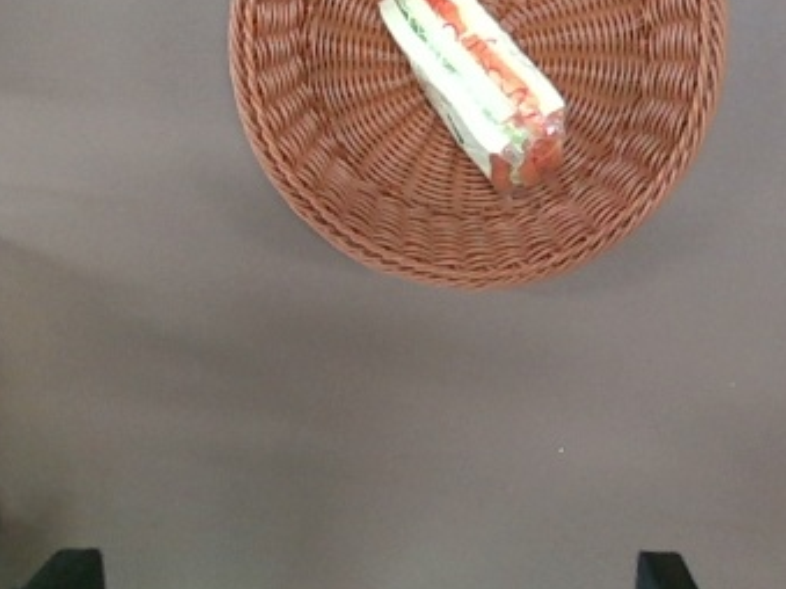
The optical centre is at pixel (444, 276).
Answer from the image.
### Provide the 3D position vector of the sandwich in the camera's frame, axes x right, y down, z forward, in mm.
(17, -109, 487)

